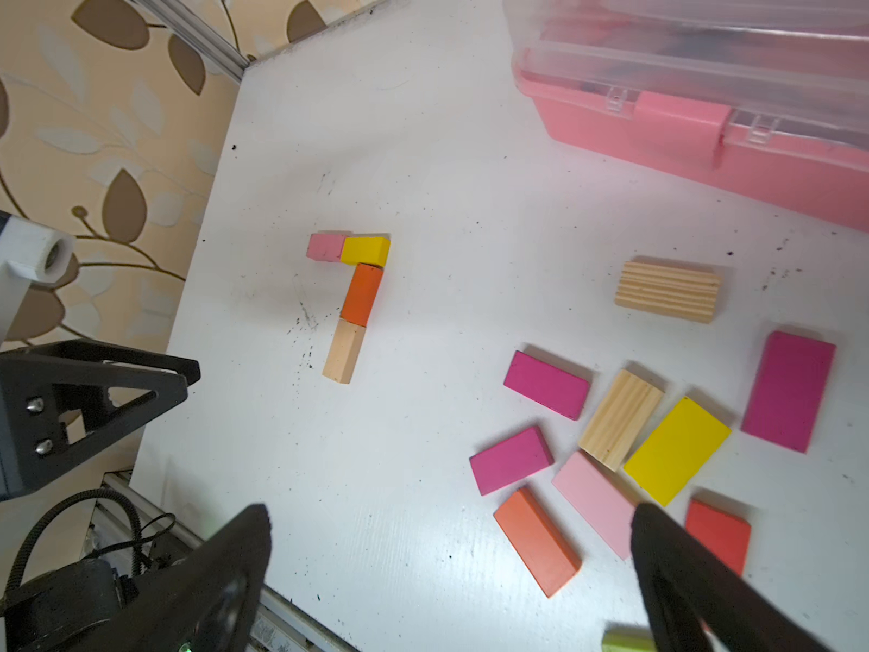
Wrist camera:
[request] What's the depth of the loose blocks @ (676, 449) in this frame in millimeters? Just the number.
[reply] 229
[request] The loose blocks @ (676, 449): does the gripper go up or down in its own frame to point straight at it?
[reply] down
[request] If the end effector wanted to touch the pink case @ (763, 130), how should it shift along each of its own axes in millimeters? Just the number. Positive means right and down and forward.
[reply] +162, -86, +147
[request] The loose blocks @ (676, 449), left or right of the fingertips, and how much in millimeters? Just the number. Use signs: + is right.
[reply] +144
